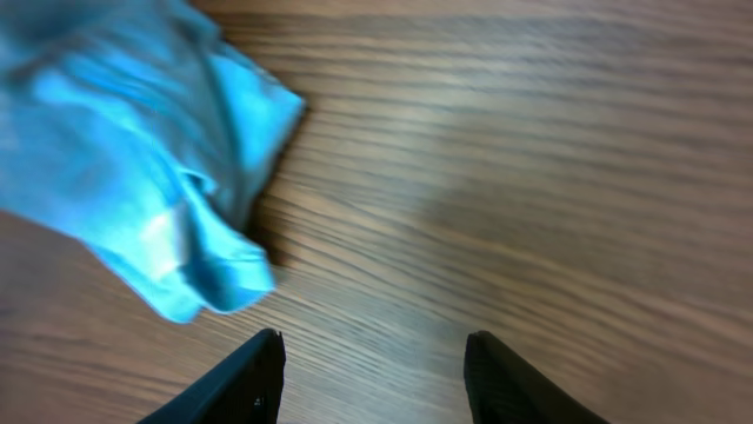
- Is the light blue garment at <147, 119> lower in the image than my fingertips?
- no
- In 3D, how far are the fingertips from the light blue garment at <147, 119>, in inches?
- around 6.1 inches
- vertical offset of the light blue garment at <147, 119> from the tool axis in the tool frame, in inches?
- up: 1.4 inches
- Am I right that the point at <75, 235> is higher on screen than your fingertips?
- yes
